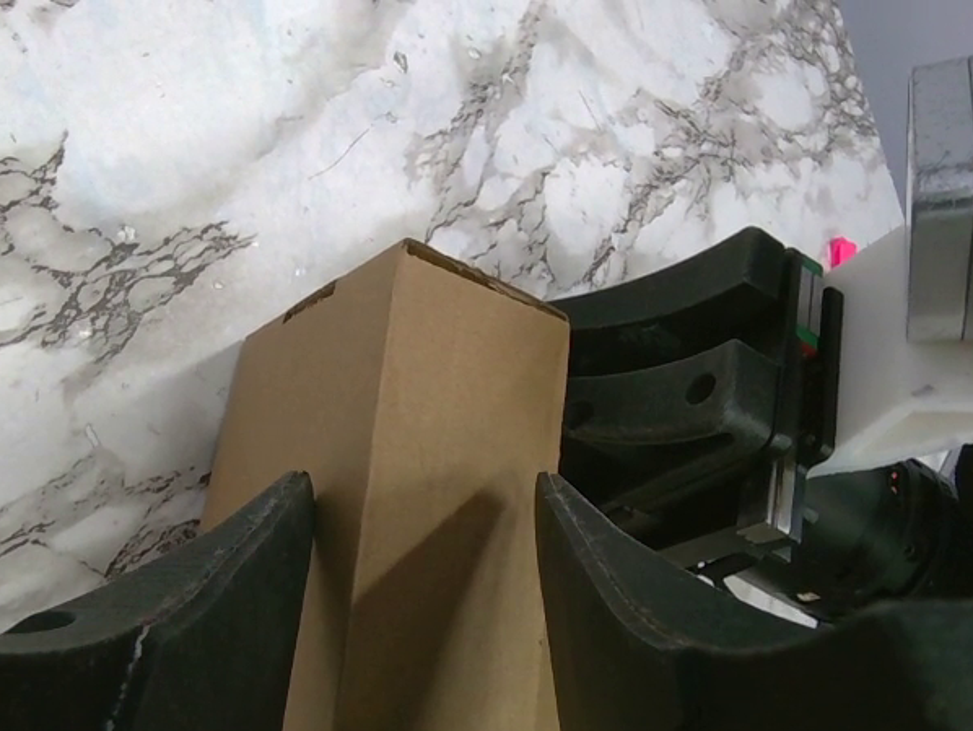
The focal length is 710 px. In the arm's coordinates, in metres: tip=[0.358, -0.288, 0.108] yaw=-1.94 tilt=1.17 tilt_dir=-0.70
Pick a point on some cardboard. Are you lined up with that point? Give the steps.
Cardboard: at (401, 386)
Going straight down, the gripper lands at: (251, 501)
Gap right in the picture: about -0.009 m, ignoring height (the point only appears right of the landing spot because of the viewpoint)
Gap up in the picture: about 0.020 m
Picture right, in the arm's axes = (cos(yaw), sin(yaw)) = (cos(-1.94), sin(-1.94)) = (-0.361, -0.933)
Picture up, in the arm's axes = (-sin(yaw), cos(yaw)) = (0.933, -0.361)
Move = gap right * picture right + gap up * picture up = -0.009 * (-0.361, -0.933) + 0.020 * (0.933, -0.361) = (0.022, 0.001) m
Target = tip + move = (0.358, -0.288) + (0.022, 0.001) = (0.380, -0.287) m
Distance to move = sqrt(0.022^2 + 0.001^2) = 0.022 m
Lined up (within 0.02 m)? 0.022 >= 0.02, so no
